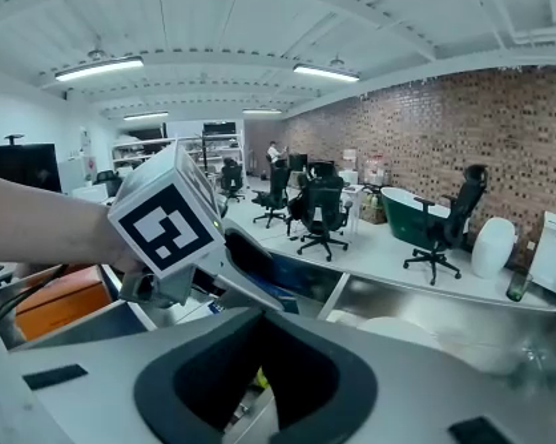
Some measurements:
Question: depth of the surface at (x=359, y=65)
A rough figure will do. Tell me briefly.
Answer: Measured from the camera, the surface at (x=359, y=65) is 10 ft away.

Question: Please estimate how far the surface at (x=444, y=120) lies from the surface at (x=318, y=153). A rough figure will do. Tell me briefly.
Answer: Taking depth into account, the surface at (x=444, y=120) and the surface at (x=318, y=153) are 10 ft apart.

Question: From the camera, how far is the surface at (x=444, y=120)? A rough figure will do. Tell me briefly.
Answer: The surface at (x=444, y=120) has a depth from the camera of 7 ft.

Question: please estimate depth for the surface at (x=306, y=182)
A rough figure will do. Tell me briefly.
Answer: The distance from the camera to the surface at (x=306, y=182) is 7 ft.

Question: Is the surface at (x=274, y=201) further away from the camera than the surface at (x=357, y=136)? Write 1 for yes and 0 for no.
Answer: 0

